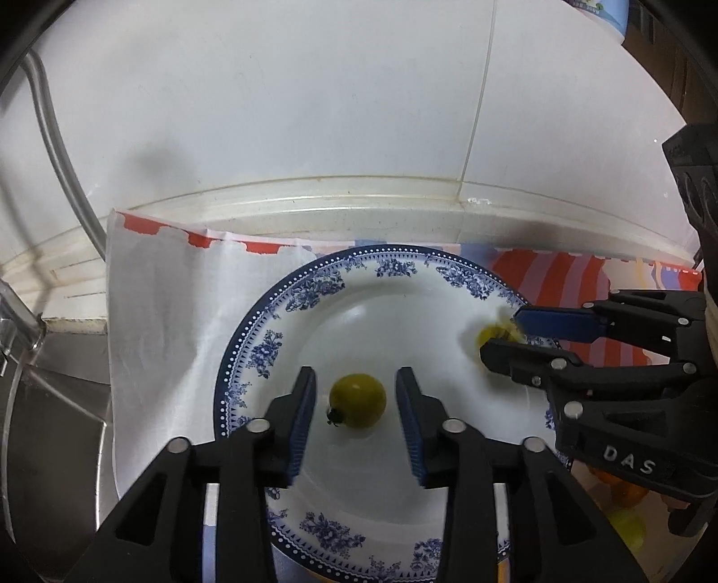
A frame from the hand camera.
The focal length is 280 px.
### Depth-wise, which is further back, the yellow-green fruit at (358,400) or the blue-patterned plate at (287,305)?
a: the blue-patterned plate
b: the yellow-green fruit
a: the blue-patterned plate

### What gripper opening do I need for the yellow-green fruit at (358,400)?
a: 1.6 centimeters
b: 2.7 centimeters
b: 2.7 centimeters

